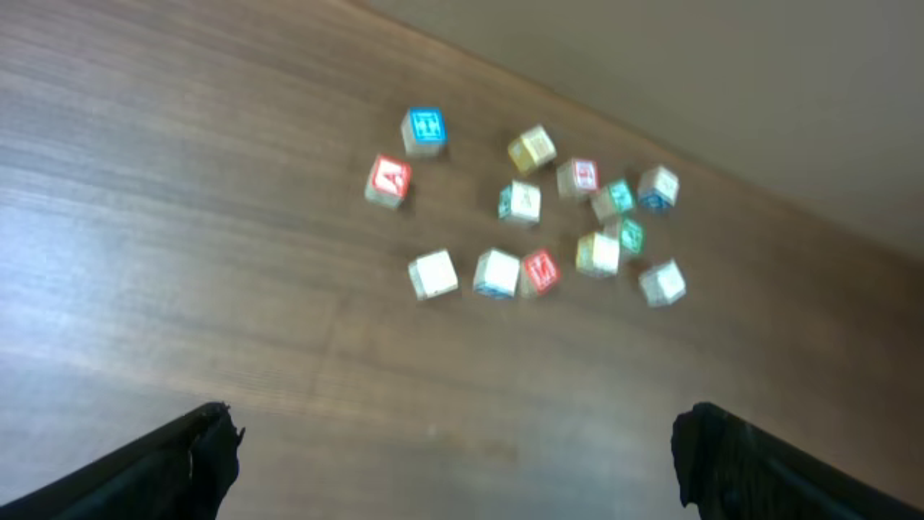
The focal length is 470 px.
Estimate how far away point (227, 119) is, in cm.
38.8
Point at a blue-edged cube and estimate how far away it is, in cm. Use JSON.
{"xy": [425, 135], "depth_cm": 41.9}
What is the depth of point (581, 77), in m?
0.50
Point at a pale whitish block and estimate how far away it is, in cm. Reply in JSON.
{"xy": [430, 269], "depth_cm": 39.5}
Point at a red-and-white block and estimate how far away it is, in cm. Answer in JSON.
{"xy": [390, 175], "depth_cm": 39.8}
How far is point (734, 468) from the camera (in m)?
0.08
